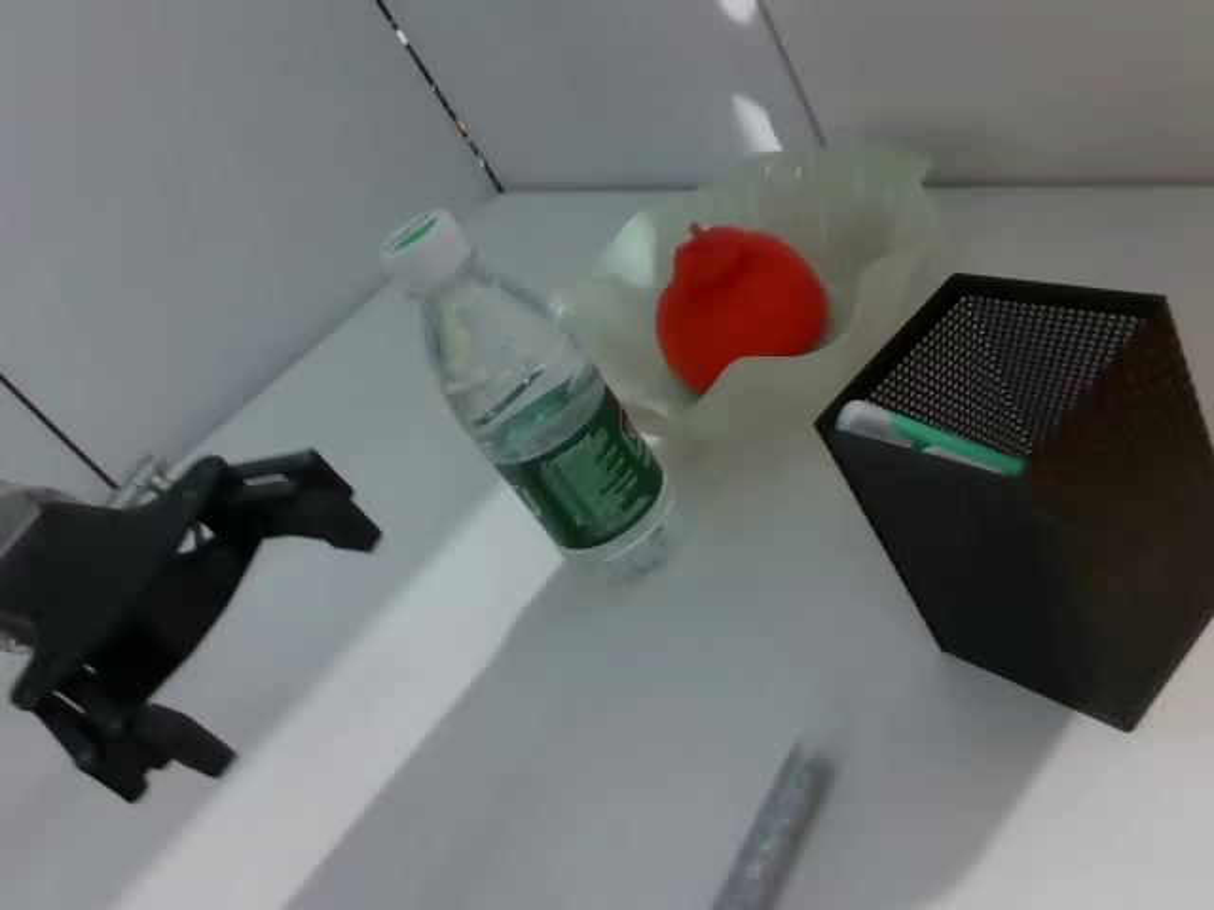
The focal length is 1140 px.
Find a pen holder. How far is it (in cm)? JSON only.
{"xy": [1065, 577], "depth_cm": 30.5}
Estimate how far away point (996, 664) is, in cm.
36.9
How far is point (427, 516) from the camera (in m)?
0.638
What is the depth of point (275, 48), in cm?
87.0
